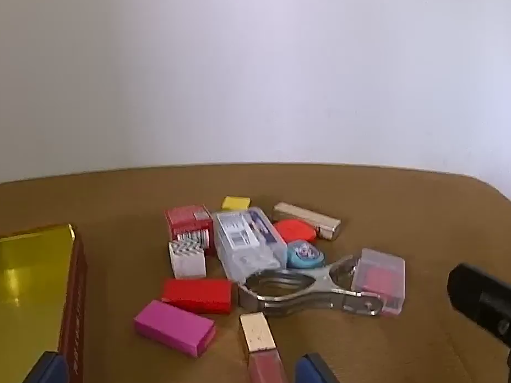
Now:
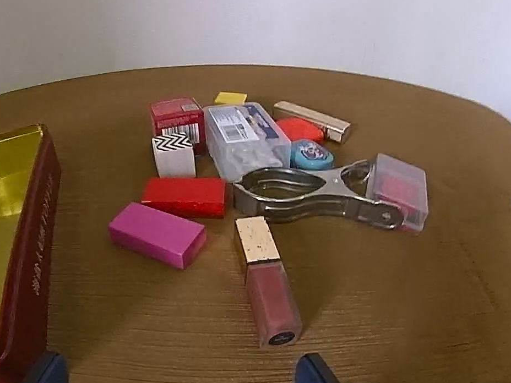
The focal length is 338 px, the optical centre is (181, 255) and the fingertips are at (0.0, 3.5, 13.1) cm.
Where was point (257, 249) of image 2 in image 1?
[257, 340]
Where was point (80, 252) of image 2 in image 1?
[108, 342]
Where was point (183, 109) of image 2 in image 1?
[195, 217]
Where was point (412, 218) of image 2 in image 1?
[390, 304]
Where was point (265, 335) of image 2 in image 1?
out of view
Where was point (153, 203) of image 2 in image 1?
[171, 301]
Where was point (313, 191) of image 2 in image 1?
[305, 288]
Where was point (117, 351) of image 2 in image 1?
out of view
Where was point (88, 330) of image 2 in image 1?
out of view
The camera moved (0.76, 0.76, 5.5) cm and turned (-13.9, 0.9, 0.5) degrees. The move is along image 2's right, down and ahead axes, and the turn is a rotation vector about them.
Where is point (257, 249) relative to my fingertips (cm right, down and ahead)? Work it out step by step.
Match in image 1: (257, 340)
Lens distortion: small
Without the rotation = (257, 340) rotated by (13.9, -0.9, -0.5) degrees = (250, 256)
Shift in x = 250 - 257 = -7 px, too small to triangulate
Depth by eye ≈ 22.6 cm
Right of the camera ≈ 5.2 cm
Down from the camera ≈ -0.5 cm
From the fingertips = (right, down, depth) - fingertips = (5.2, -0.5, 22.6) - (0.0, 3.5, 13.1) = (5.2, -4.0, 9.5) cm
Between the fingers? no
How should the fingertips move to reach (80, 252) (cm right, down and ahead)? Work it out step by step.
Match in image 1: (108, 342)
Lens distortion: small
Without the rotation = (108, 342) rotated by (13.9, -0.9, -0.5) degrees = (105, 259)
Shift in x = 105 - 80 = 25 px
Pixels from centre = 105 - 181 = -76 px
Depth = (focal length · move right - pixels from centre · move ahead) / shift = (338 · 0.76 - (-76) · 5.5) / 25 = (256.88 - (-418)) / 25 = 674.88 / 25 = 27.0 cm
Right of the camera ≈ -8.3 cm
Down from the camera ≈ -0.3 cm
From the fingertips = (right, down, depth) - fingertips = (-8.3, -0.3, 27.0) - (0.0, 3.5, 13.1) = (-8.3, -3.8, 13.9) cm
Between the fingers? no
